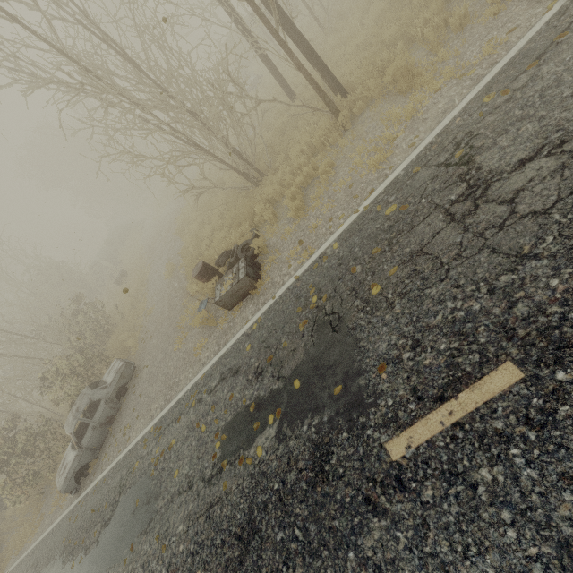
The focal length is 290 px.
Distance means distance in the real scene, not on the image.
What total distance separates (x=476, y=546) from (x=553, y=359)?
1654 millimetres

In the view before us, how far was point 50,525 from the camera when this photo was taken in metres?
9.66

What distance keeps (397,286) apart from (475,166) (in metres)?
1.96

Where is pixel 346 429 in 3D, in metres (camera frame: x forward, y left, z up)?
(3.51, -0.74, -1.75)

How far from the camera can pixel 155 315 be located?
42.9 feet

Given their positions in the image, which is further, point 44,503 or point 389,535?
point 44,503

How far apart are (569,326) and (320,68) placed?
8007mm

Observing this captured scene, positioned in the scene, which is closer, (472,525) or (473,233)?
(472,525)

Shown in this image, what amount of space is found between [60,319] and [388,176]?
17.7m

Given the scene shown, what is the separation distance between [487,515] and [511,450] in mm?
549

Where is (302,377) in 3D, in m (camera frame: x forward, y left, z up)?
(4.43, -0.24, -1.41)

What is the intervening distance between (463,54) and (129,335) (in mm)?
15521

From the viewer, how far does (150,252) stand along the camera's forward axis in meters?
21.0

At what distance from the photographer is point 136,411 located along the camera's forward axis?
30.1 ft

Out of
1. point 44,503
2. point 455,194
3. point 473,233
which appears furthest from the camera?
point 44,503

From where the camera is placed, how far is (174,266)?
14172 millimetres

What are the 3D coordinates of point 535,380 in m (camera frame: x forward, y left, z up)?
(2.48, -2.16, -0.81)

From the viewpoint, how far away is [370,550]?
2.79 meters

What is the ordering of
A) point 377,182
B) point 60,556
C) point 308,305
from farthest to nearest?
point 60,556 → point 377,182 → point 308,305

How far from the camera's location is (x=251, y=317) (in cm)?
670

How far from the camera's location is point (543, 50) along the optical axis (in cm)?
404

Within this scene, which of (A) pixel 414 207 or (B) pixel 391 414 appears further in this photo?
(A) pixel 414 207

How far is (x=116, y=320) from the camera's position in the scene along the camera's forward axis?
16.6m
